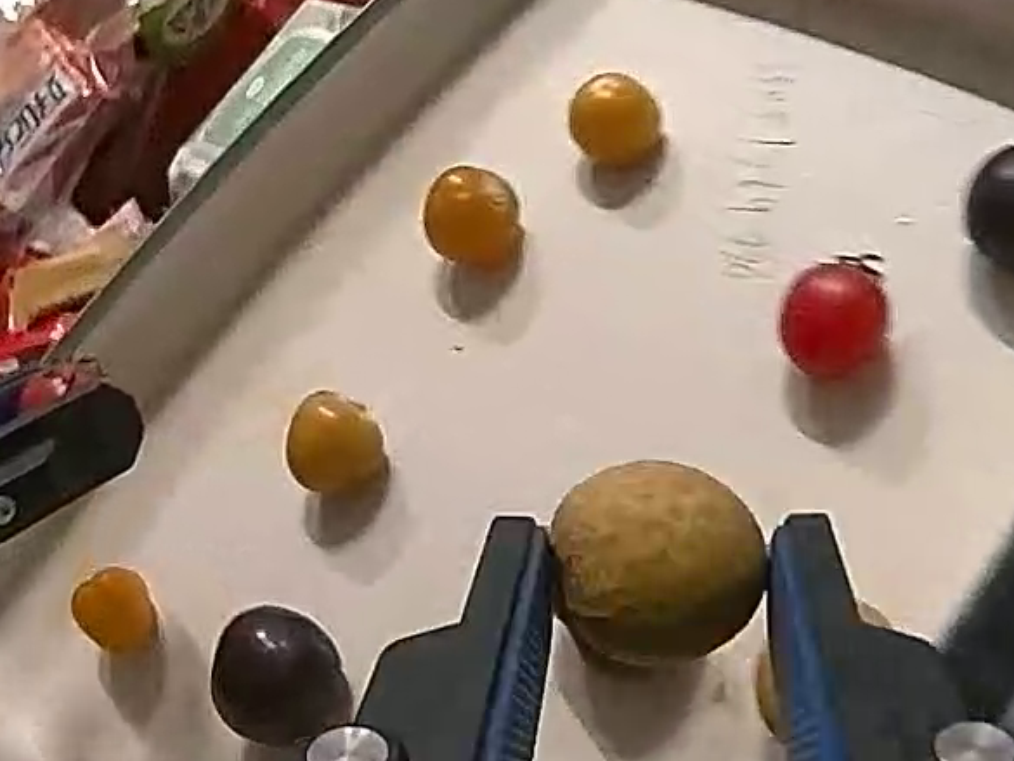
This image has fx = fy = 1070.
(1) From the camera's view, is it untrue that the brown longan is not to the right of the red tomato at (831, 321)?
Solution: no
(2) In a camera frame with z pointing forward, is the z-offset from the brown longan to the red tomato at (831, 321) positive or negative?
Solution: positive
(3) A robot ignoring depth compares the image sizes of the red tomato at (831, 321) and the brown longan. Would it underestimate or overestimate the true size of the brown longan relative to the red tomato at (831, 321)?
Solution: overestimate
(4) Looking through the camera, which side of the brown longan does the red tomato at (831, 321) sit on, left or right?
Solution: right
(5) To drag a selection box from the center of the brown longan to the center of the red tomato at (831, 321) in top-origin pixel coordinates, would the y displacement be negative or positive?
Solution: negative
